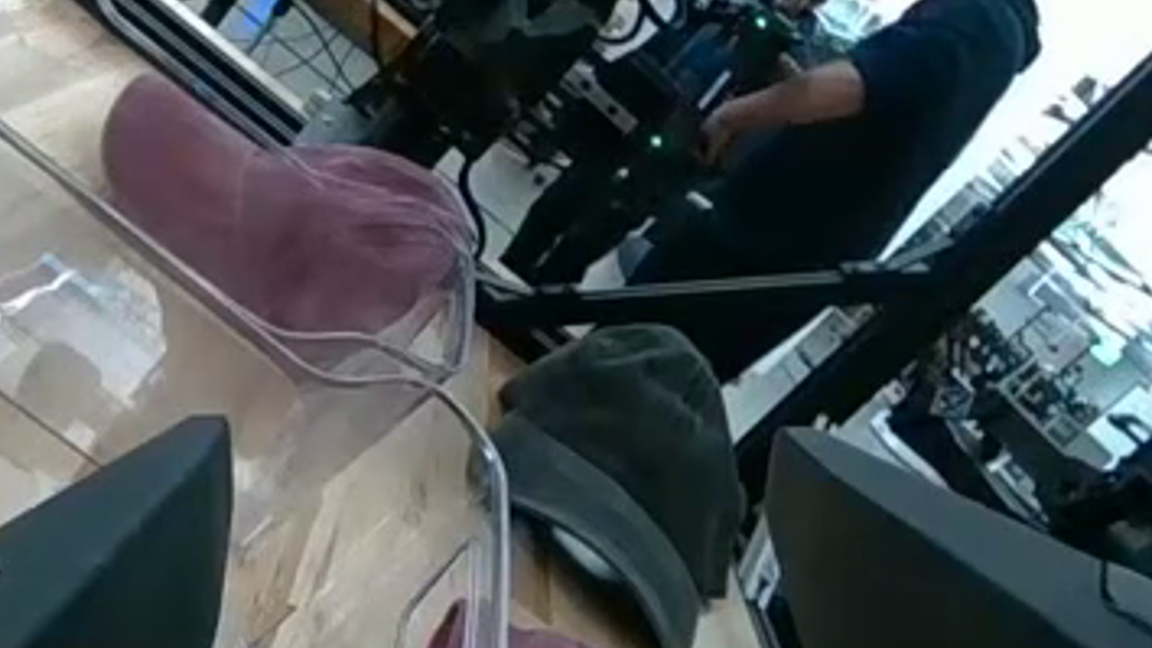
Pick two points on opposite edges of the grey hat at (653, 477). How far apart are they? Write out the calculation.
Actual size: about 17.6 cm
Endpoints: (537, 363), (730, 552)
Apparent size = sqrt((730 - 537)^2 + (552 - 363)^2) = 270 px
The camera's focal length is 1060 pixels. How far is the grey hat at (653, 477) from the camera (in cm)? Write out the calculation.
Depth = focal length * actual size / apparent size = 1060 * 17.6 / 270 = 69.1 cm
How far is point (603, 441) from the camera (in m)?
0.675
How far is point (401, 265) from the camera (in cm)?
53.3
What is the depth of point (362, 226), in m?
0.543
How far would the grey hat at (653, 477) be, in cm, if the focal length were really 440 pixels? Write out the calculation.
Depth = focal length * actual size / apparent size = 440 * 17.6 / 270 = 28.7 cm
